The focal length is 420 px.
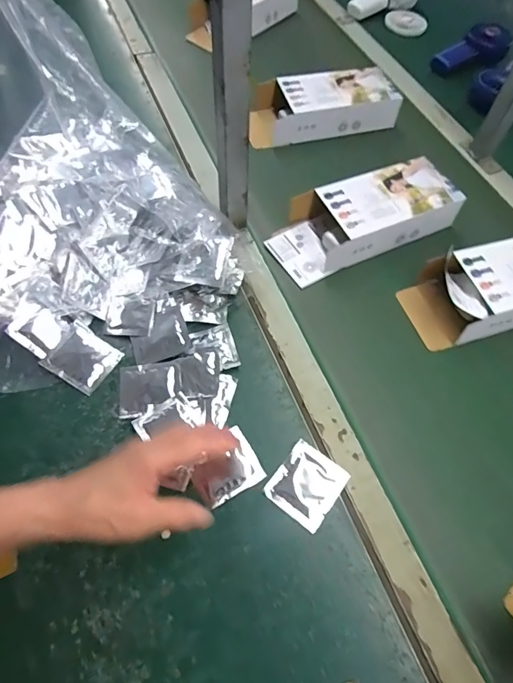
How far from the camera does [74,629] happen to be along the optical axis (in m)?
0.370

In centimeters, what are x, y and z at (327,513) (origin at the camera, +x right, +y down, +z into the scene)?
(7.2, 17.5, 42.4)

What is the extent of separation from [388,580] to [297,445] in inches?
5.97

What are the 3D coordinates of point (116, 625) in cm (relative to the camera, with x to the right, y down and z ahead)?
(-12.5, 25.4, 37.3)

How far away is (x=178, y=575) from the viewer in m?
0.396

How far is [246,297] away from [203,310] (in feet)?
0.191

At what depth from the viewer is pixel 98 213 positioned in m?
0.534

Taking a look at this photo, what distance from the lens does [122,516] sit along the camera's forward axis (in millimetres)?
325

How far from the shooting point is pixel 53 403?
469mm

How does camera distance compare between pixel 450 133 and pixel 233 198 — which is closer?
pixel 233 198

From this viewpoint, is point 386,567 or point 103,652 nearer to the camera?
point 103,652

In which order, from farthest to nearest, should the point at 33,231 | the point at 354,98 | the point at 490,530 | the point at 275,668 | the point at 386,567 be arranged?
the point at 354,98 → the point at 33,231 → the point at 490,530 → the point at 386,567 → the point at 275,668

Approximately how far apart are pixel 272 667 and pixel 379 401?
301mm

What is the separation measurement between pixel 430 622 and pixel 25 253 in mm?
575

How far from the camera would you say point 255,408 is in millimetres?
474

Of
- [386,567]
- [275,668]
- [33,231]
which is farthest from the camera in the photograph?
[33,231]

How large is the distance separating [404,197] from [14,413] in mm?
566

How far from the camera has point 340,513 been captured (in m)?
0.426

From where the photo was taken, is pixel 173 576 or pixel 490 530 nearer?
pixel 173 576

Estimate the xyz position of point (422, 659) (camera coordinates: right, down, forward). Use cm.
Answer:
(14.5, 27.8, 36.4)

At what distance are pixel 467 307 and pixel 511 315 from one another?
0.195ft

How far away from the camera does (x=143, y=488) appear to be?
33.4 cm

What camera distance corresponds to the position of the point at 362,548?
414 millimetres
